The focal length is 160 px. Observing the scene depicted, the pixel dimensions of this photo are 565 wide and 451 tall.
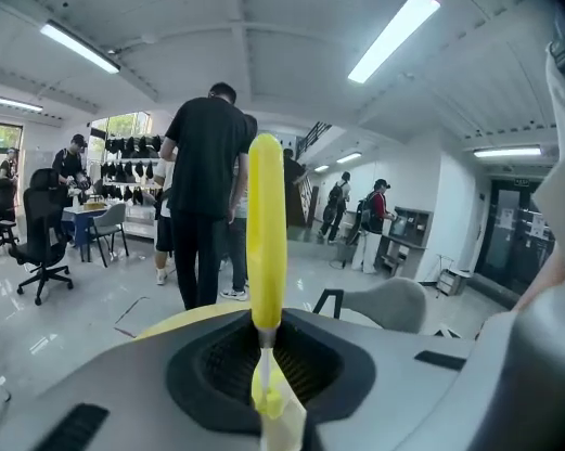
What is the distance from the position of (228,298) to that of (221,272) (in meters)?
0.549

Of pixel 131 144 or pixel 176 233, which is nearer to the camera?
pixel 176 233

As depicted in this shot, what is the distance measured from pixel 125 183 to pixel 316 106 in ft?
11.838

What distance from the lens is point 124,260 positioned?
60.35 inches

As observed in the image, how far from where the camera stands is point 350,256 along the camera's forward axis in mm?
3333

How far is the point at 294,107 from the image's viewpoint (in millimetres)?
2604

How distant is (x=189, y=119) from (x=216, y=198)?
49.3cm

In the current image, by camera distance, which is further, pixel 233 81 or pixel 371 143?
pixel 371 143

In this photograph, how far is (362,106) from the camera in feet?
7.909

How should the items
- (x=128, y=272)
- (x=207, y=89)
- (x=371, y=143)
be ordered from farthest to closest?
(x=371, y=143), (x=207, y=89), (x=128, y=272)

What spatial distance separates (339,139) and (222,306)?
4552 millimetres

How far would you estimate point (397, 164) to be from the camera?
10.879 feet

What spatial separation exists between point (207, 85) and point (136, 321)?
343.4 centimetres

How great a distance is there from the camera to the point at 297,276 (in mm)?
2323

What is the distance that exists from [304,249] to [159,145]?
3.193 m

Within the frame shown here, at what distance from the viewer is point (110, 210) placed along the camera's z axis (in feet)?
4.145

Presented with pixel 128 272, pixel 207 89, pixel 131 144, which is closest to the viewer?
pixel 128 272

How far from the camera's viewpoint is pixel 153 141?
1915mm

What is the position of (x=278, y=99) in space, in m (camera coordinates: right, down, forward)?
(-0.020, -2.246, 2.513)

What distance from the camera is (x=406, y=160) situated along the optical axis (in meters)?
3.046

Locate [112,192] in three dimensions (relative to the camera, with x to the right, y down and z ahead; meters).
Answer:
(-2.900, -0.612, 1.916)

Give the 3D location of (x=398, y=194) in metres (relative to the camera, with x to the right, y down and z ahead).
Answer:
(2.539, -0.677, 3.240)

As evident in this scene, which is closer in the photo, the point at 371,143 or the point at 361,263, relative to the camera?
the point at 361,263
